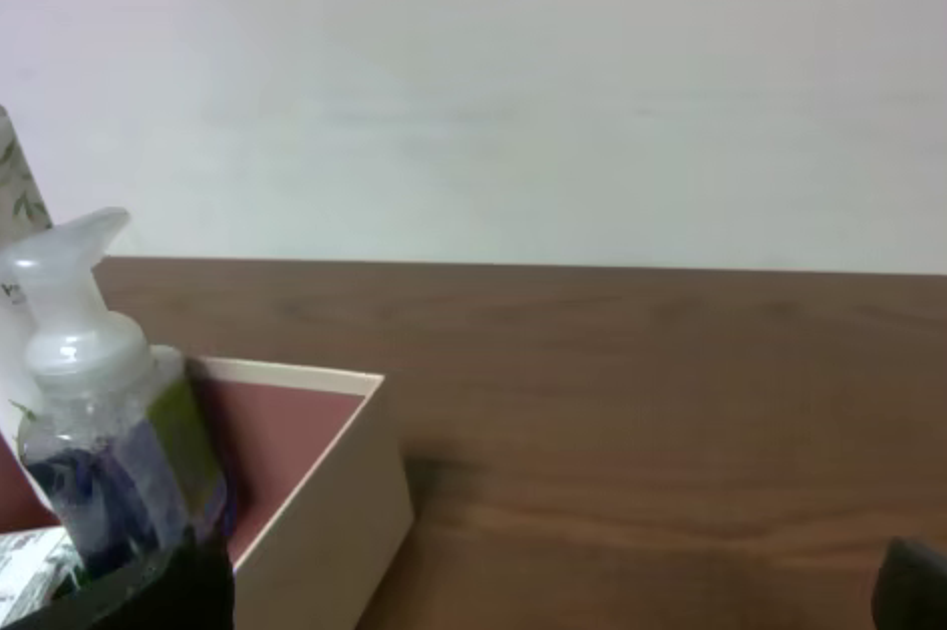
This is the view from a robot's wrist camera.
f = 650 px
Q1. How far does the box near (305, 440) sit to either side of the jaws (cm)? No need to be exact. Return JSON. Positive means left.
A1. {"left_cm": 12}

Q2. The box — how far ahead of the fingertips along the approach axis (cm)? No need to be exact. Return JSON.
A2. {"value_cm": 20}

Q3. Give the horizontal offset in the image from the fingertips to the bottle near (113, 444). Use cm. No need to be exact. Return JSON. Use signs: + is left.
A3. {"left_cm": 17}

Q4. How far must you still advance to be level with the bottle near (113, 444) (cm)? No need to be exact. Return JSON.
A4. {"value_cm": 14}

